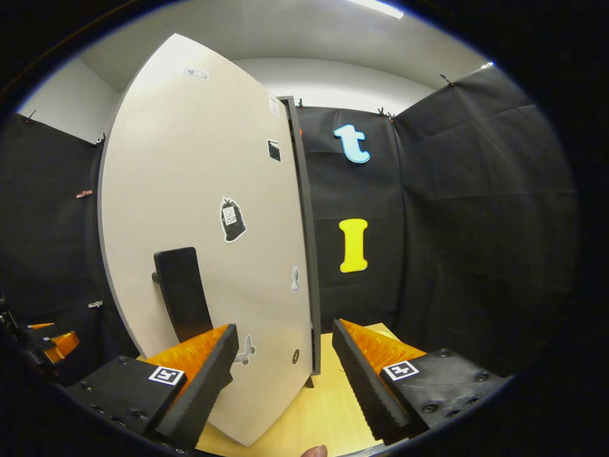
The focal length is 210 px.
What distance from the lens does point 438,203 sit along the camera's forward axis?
74.9cm

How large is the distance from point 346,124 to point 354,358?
1.091 meters

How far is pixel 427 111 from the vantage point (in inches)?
25.84

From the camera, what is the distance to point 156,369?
50mm

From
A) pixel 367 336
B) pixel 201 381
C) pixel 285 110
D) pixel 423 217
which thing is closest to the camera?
pixel 201 381

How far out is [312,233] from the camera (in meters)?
0.363

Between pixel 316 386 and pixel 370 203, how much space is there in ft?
2.853

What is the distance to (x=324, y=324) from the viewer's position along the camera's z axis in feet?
3.036

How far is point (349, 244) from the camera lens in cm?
92.4

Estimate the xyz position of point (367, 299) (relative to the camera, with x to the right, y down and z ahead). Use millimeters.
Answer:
(335, 407, 961)

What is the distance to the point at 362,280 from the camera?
948mm

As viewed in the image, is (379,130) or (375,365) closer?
(375,365)

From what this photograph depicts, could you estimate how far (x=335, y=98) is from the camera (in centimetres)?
97.9

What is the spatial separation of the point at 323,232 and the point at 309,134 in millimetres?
521

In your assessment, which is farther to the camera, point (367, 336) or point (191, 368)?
point (367, 336)

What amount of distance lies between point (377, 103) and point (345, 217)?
2.957ft

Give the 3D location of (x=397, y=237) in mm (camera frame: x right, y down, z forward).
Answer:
(480, 47, 972)

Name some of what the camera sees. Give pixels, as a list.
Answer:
- door [207, 222]
